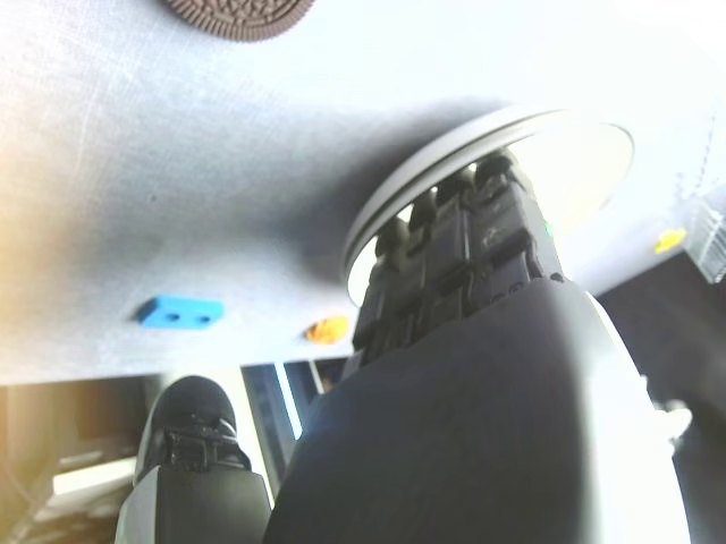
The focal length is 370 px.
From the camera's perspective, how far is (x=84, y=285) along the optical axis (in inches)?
7.23

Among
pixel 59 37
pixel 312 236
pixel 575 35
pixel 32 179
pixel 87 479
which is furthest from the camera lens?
pixel 87 479

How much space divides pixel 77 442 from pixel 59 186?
2.178ft

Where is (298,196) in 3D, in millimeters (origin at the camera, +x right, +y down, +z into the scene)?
(-46, -48, 192)

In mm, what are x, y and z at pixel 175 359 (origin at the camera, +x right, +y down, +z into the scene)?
(-172, 57, 301)

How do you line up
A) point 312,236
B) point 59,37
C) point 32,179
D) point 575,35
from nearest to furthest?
point 59,37 < point 32,179 < point 575,35 < point 312,236

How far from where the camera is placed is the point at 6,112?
107mm

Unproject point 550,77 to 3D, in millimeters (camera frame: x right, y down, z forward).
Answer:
(83, -108, 190)

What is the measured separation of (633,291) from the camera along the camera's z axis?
90.5cm

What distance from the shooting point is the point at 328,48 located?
13.2 centimetres

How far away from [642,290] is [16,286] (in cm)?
106.8

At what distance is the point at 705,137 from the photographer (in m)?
0.328

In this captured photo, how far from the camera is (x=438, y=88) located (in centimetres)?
16.8

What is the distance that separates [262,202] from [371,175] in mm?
58

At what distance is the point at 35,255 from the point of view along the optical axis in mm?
155

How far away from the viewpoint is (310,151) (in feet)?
0.557

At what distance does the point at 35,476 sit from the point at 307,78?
78.4 centimetres

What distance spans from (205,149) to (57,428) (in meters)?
0.697

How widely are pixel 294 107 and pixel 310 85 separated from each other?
1.1 cm

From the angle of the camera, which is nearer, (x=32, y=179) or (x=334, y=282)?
(x=32, y=179)

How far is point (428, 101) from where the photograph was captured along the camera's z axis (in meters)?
0.173

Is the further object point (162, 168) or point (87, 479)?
point (87, 479)

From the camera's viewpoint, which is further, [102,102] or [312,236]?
[312,236]
